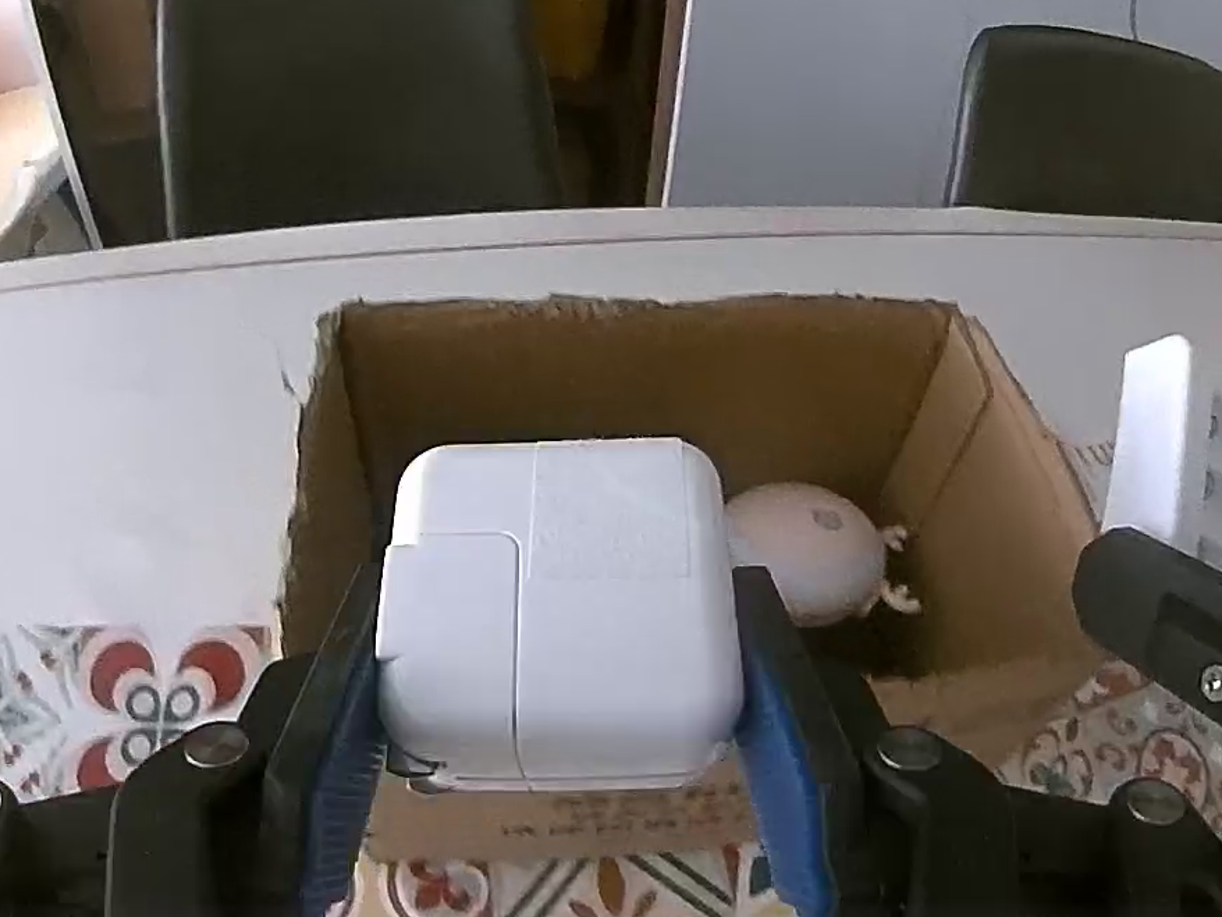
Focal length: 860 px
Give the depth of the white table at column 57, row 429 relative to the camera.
Around 42.5 cm.

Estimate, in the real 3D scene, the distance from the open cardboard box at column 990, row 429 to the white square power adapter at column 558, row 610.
Around 23.7 cm.

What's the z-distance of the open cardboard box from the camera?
Around 27.7 cm.

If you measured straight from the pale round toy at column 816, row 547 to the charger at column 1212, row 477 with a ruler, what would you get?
Around 19.9 cm.

